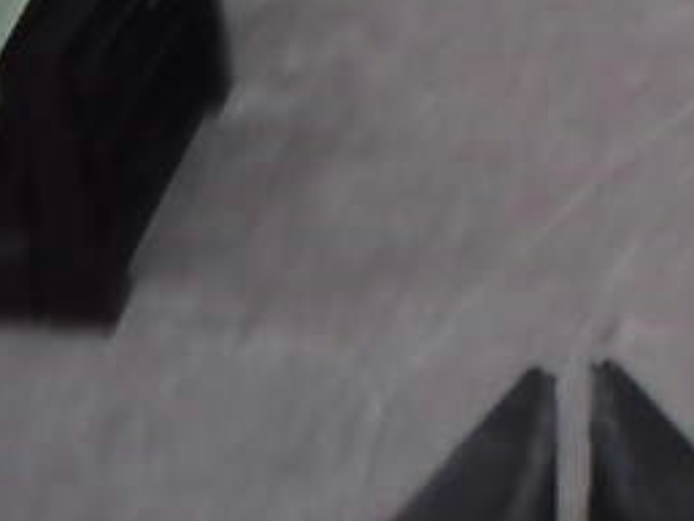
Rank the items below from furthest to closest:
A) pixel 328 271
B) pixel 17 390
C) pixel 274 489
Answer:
pixel 328 271, pixel 17 390, pixel 274 489

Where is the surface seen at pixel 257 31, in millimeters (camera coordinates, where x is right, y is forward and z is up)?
(-32, 444, 82)

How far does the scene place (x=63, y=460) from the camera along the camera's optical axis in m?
0.292

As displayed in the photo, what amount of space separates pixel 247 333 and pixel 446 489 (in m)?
0.223

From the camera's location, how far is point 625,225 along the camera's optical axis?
1.124 feet

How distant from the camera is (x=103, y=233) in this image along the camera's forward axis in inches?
12.52

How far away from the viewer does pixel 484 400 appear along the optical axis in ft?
0.968

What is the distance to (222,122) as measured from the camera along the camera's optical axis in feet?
1.306

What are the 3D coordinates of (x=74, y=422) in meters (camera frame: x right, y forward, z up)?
(-0.060, 0.301, -0.036)

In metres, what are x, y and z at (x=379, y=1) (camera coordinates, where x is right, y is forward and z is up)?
(0.011, 0.460, 0.098)

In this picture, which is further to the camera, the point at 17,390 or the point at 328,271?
the point at 328,271

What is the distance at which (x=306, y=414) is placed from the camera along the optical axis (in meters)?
0.297

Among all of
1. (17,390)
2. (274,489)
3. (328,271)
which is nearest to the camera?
(274,489)

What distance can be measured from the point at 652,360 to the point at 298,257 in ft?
0.331

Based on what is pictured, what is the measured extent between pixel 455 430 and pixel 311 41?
0.192 metres

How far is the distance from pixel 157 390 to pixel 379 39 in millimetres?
177

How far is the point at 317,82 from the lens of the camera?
0.415 meters

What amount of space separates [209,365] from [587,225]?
110 millimetres

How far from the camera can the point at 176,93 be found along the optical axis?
0.371 meters

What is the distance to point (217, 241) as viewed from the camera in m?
0.350

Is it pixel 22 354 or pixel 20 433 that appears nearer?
pixel 20 433

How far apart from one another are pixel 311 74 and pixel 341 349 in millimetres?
137
